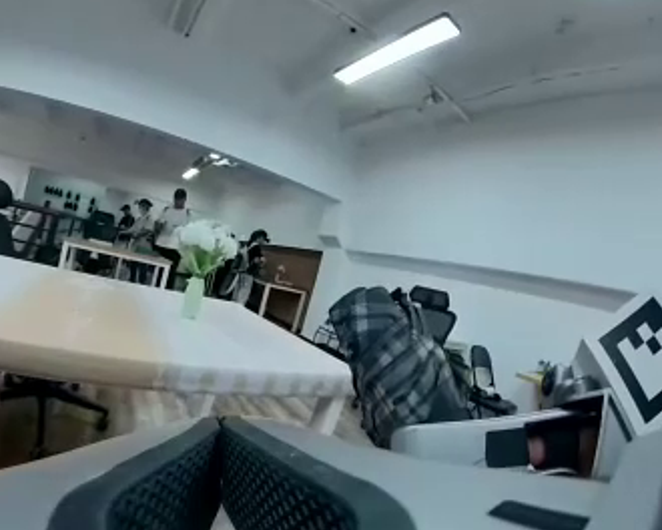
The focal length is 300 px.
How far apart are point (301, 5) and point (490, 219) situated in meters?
2.919

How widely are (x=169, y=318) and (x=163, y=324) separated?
0.271ft

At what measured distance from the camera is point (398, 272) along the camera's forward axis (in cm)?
411.7

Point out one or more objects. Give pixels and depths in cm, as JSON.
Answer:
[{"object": "umbrella", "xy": [398, 354], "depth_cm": 21.4}, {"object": "table", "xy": [19, 314], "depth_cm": 40.2}]

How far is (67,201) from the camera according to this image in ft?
14.175

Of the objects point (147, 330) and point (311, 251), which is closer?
point (147, 330)

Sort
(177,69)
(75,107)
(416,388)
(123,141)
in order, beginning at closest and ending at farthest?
(416,388) → (75,107) → (177,69) → (123,141)

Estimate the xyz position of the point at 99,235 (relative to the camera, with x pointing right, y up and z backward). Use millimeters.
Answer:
(-2936, 413, -3124)

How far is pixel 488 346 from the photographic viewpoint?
3227 millimetres

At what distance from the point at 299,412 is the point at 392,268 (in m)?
2.373

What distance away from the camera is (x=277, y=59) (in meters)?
3.474

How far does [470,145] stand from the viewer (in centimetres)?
361.2

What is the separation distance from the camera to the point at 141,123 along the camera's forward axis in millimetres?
2719

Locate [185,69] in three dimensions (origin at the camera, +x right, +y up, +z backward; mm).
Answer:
(-1548, 2389, -2958)

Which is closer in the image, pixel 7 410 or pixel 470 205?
pixel 7 410

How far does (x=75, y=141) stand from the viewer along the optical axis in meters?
4.195

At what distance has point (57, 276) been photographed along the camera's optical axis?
77.5 cm

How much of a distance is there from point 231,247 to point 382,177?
12.866ft
